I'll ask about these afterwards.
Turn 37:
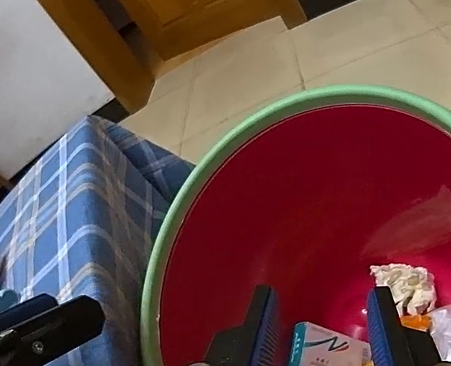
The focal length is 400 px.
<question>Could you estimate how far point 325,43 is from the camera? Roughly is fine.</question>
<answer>140 cm</answer>
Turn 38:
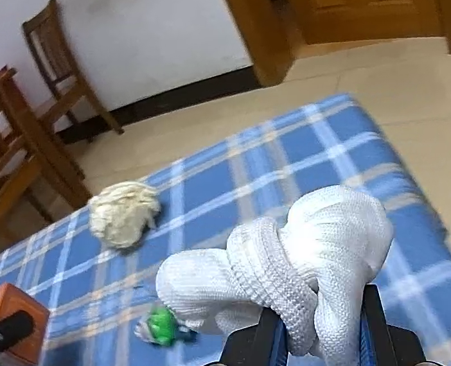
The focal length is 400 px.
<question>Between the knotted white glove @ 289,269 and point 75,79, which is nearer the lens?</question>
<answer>the knotted white glove @ 289,269</answer>
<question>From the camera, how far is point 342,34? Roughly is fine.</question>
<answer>188 cm</answer>
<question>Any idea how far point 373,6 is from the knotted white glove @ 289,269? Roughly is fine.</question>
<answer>190 cm</answer>
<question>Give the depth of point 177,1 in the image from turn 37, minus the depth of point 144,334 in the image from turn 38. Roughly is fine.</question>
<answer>165 cm</answer>
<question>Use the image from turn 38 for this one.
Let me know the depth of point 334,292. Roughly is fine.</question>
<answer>10 cm</answer>
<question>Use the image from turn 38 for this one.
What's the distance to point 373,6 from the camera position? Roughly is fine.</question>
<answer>166 cm</answer>
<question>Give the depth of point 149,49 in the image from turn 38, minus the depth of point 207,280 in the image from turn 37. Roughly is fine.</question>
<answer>166 cm</answer>
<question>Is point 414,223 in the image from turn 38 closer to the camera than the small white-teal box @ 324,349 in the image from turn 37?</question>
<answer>yes</answer>
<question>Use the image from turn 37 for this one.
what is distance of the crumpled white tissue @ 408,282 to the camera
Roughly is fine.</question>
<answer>35 cm</answer>
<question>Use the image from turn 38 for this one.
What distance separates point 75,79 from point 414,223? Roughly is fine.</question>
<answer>223 cm</answer>
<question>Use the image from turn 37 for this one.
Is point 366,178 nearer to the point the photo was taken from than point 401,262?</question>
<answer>yes</answer>
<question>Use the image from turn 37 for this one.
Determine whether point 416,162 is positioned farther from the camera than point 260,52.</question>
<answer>no</answer>
